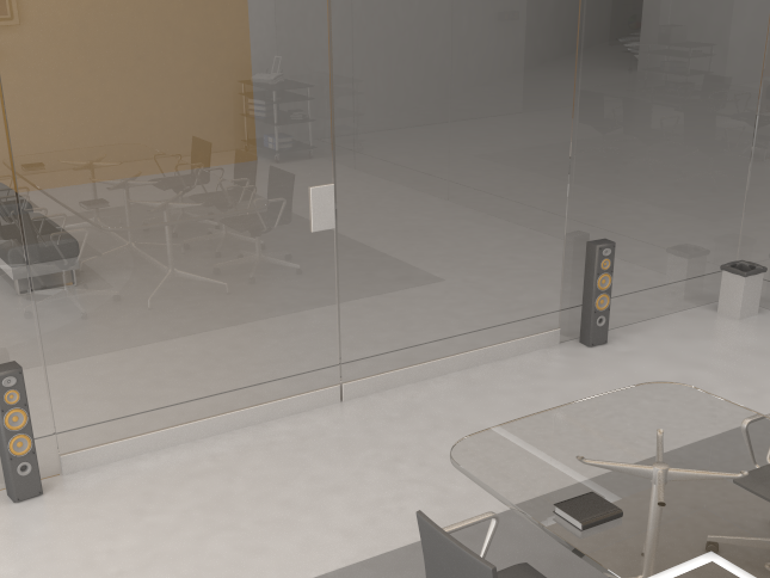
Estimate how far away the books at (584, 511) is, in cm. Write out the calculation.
Opposite edges: (554, 505), (623, 514)
Physical size ≈ 24.5 cm
Size in the image = √((623 - 554)² + (514 - 505)²) = 70 px
Focal length ≈ 1060 px
Depth = focal length × physical size / size in the image = 1060 × 24.5 / 70 = 371.0 cm
